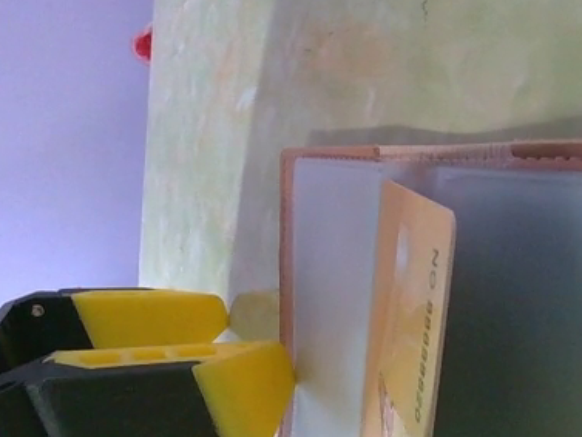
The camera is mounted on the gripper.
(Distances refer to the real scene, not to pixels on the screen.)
* **spatial distance the point at (x=406, y=181) to the point at (x=448, y=226):** 5 centimeters
* **distance from camera to the point at (x=224, y=352):** 15 centimeters
* **farther from viewpoint the point at (x=502, y=391) vs the point at (x=207, y=332):** the point at (x=207, y=332)
* **depth reading for the point at (x=223, y=210):** 29 centimeters
* **depth reading for the point at (x=448, y=226):** 8 centimeters
* **the point at (x=377, y=419) distance from viewpoint:** 10 centimeters
* **3D dist the point at (x=377, y=419) to the point at (x=223, y=210):** 19 centimeters
* **the point at (x=406, y=181) z distance from camera:** 12 centimeters
